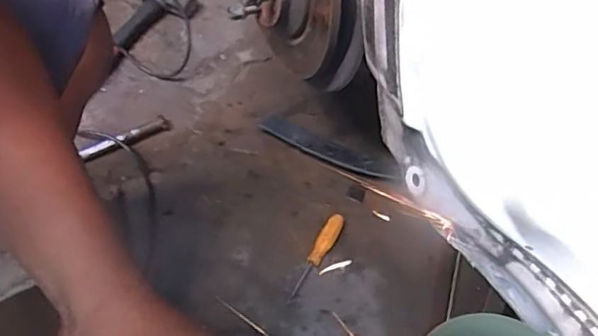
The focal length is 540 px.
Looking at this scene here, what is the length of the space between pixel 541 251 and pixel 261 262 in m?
0.55

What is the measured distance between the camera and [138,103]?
3.074 ft

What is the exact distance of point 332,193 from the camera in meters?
0.88

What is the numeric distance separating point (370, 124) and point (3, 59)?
0.65 metres

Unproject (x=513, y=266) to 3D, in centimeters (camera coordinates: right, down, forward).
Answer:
(12.2, 5.6, 31.1)

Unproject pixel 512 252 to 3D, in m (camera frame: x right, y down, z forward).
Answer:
(0.119, 0.047, 0.305)

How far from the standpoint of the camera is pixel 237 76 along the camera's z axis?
100.2 centimetres

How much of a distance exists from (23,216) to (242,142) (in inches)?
23.34

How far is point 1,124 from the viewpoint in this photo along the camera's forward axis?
0.33 m

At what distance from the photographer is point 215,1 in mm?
1063

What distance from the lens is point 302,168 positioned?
904 millimetres

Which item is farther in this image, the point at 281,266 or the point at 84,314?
the point at 281,266

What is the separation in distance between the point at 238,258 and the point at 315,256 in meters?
0.11

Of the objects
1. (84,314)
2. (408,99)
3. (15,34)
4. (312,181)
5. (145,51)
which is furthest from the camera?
(145,51)

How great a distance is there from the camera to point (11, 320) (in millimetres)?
720

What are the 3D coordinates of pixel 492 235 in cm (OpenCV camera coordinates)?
(11.0, 3.8, 30.8)

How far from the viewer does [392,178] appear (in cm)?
85.5

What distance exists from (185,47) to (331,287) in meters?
0.52

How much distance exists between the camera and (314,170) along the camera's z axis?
898 mm

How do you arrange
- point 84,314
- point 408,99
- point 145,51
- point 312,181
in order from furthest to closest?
point 145,51 → point 312,181 → point 84,314 → point 408,99

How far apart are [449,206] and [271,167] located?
1.949 ft

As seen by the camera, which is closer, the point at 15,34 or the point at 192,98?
the point at 15,34

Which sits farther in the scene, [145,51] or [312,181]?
[145,51]
